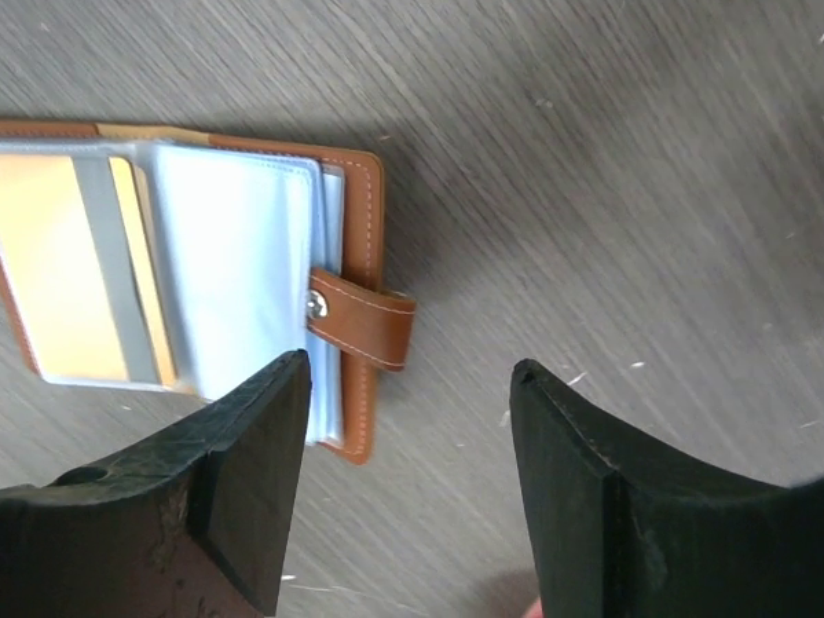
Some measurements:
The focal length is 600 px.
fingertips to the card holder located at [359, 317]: 1.1 inches
